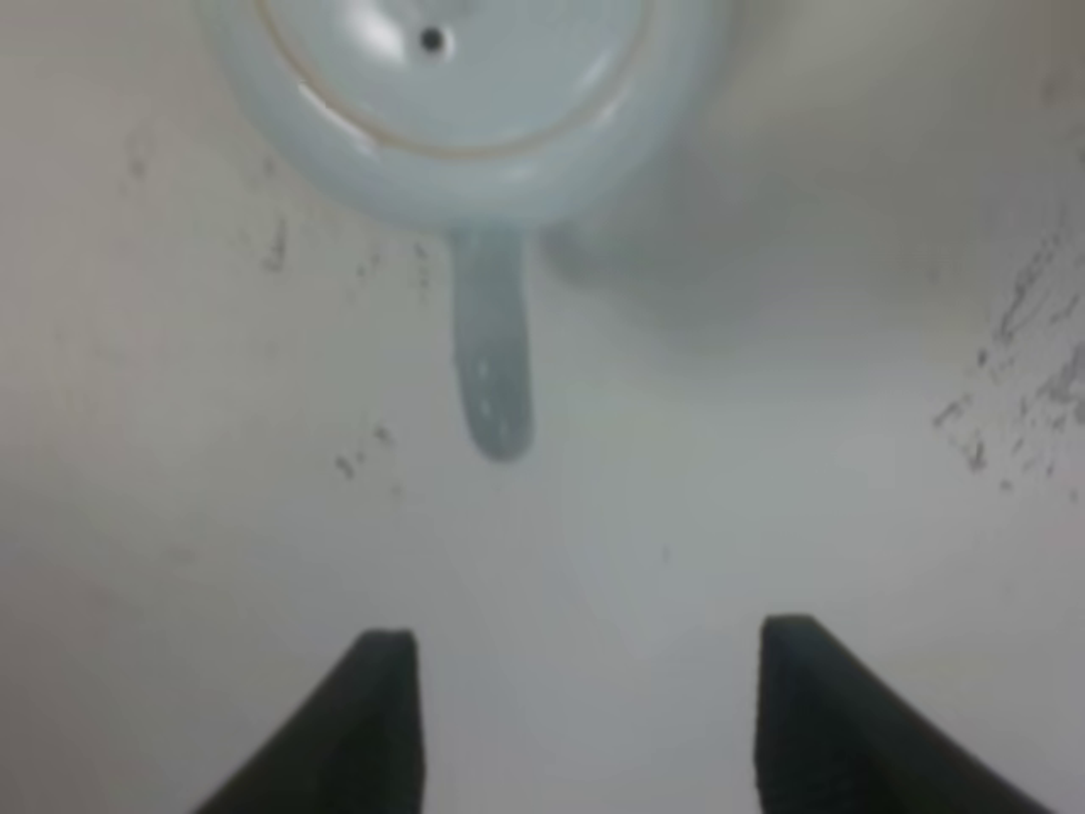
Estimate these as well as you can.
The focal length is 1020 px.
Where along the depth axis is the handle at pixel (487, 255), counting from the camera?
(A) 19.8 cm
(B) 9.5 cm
(A)
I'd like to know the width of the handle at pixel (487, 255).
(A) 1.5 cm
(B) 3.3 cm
(A)
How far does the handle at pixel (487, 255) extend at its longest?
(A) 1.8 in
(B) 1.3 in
(A)
